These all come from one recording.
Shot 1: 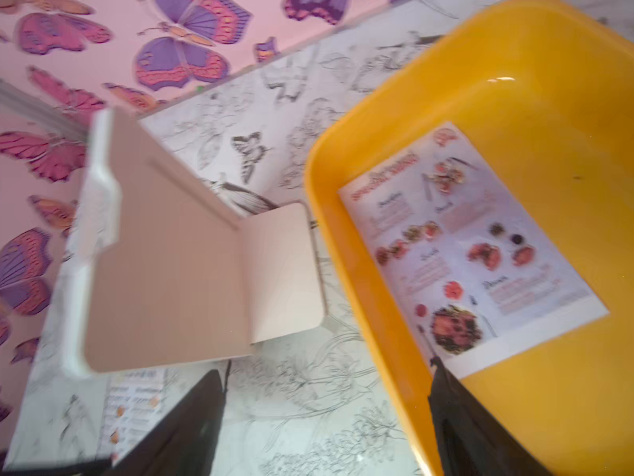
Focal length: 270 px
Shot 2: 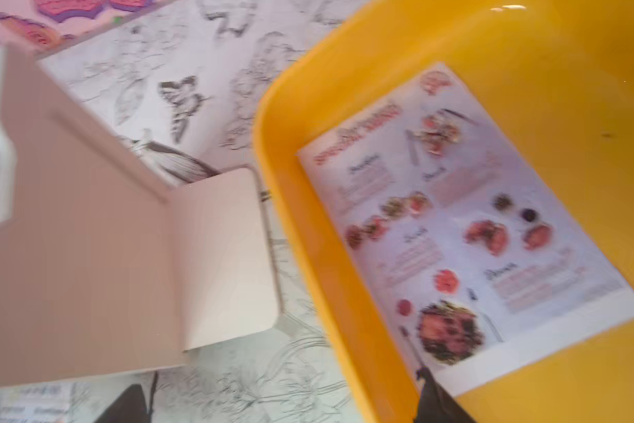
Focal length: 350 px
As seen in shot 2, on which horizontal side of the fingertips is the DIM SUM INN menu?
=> right
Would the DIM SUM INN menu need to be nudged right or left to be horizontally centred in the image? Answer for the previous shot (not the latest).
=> left
